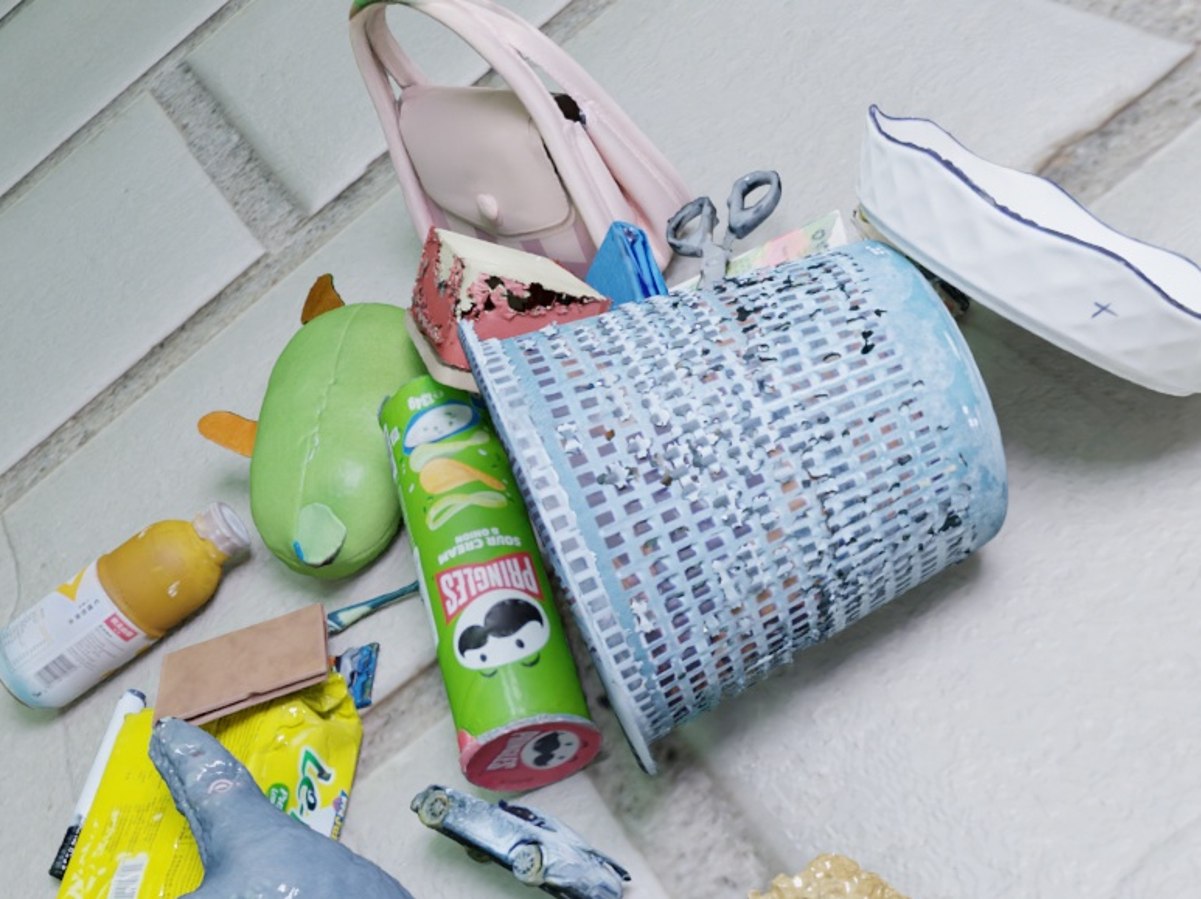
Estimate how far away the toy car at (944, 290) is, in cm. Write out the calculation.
Edge pixels: (853, 211), (967, 314)
True size across the view ~ 8.4 cm
Size in the image = sqrt((967 - 853)**2 + (314 - 211)**2) = 154 px
Focal length ~ 1430 px
Depth = focal length * true size / size in the image = 1430 * 8.4 / 154 = 78.0 cm
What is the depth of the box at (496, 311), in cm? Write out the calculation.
Edge pixels: (420, 256), (609, 308)
True size across the view ~ 11.1 cm
Size in the image = sqrt((609 - 420)**2 + (308 - 256)**2) = 196 px
Depth = focal length * true size / size in the image = 1430 * 11.1 / 196 = 81.0 cm
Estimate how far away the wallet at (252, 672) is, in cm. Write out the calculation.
Edge pixels: (154, 700), (327, 642)
True size across the view ~ 10.4 cm
Size in the image = sqrt((327 - 154)**2 + (700 - 642)**2) = 182 px
Depth = focal length * true size / size in the image = 1430 * 10.4 / 182 = 81.7 cm
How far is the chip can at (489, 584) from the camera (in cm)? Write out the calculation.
Edge pixels: (412, 379), (541, 787)
True size across the view ~ 22.9 cm
Size in the image = sqrt((541 - 412)**2 + (787 - 379)**2) = 428 px
Depth = focal length * true size / size in the image = 1430 * 22.9 / 428 = 76.5 cm
